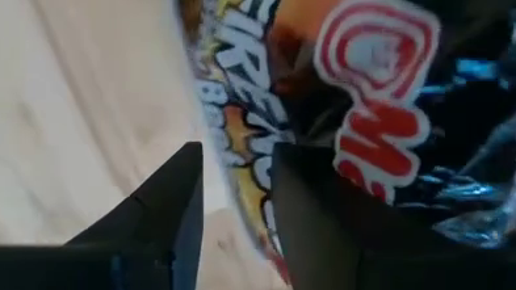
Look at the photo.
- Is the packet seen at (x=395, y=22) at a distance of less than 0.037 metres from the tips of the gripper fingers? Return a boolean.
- false
